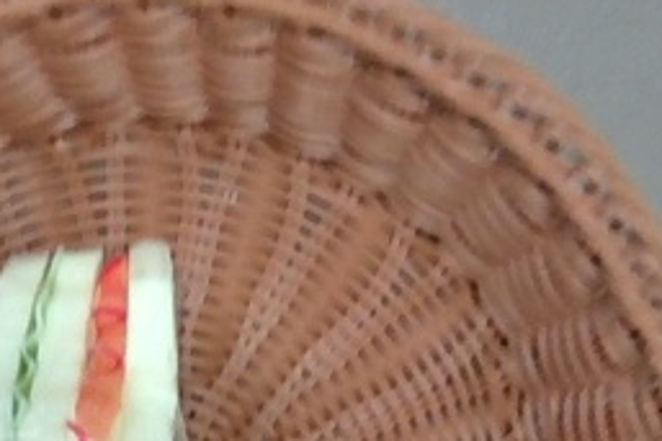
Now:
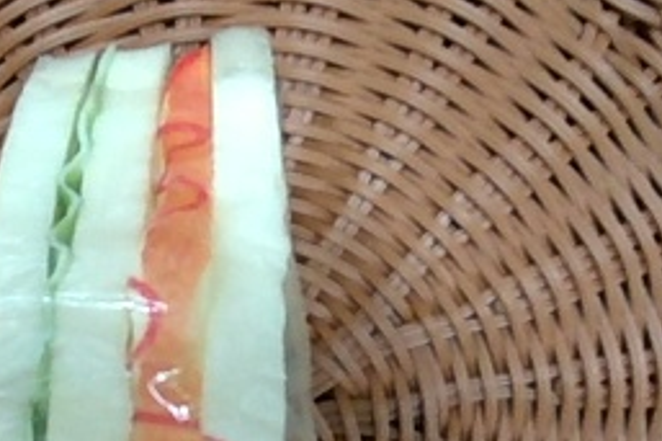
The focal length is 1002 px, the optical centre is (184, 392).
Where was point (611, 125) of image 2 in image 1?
[412, 303]
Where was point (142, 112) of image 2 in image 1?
[81, 300]
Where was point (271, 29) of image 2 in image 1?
[174, 238]
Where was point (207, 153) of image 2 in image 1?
[123, 332]
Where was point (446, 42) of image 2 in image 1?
[297, 246]
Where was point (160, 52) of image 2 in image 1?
[95, 256]
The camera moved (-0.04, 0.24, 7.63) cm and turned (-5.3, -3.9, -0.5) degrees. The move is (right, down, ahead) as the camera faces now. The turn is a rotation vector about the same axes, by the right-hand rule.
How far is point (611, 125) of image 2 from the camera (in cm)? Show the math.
Match in image 1: (412, 303)
Lens distortion: small
Without the rotation = (412, 303) rotated by (5.3, 3.9, 0.5) degrees = (490, 208)
Disparity in x = 490 - 611 = -121 px
Pixels from centre = 490 - 184 = 306 px
Depth = (focal length · move right - pixels from centre · move ahead) / disparity = (1002 · (-0.04) - 306 · 7.63) / (-121) = (-40.08 - 2334.78) / (-121) = -2374.86 / (-121) = 19.6 cm
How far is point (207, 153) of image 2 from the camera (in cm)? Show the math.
Match in image 1: (123, 332)
Lens distortion: small
Without the rotation = (123, 332) rotated by (5.3, 3.9, 0.5) degrees = (192, 238)
Disparity in y = 238 - 153 = 85 px
Pixels from centre = 238 - 392 = -154 px
Depth = (focal length · move down - pixels from centre · move ahead) / disparity = (1002 · 0.24 - (-154) · 7.63) / 85 = (240.48 - (-1175.02)) / 85 = 1415.5 / 85 = 16.7 cm
